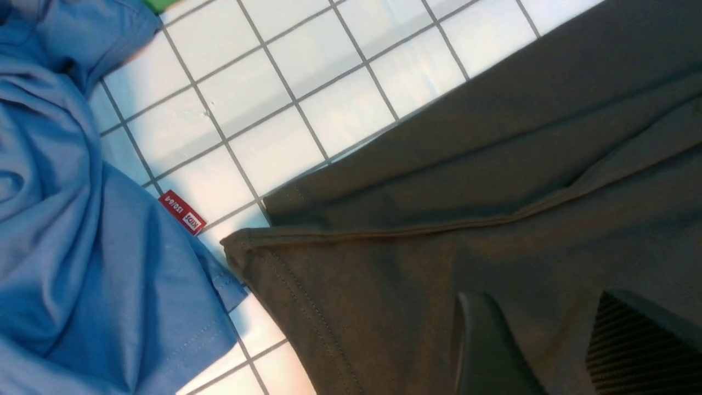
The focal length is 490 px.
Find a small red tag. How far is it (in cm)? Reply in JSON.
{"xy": [176, 206], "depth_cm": 28.5}
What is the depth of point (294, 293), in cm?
27.7
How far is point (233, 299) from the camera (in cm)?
27.8
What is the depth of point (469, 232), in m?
0.273
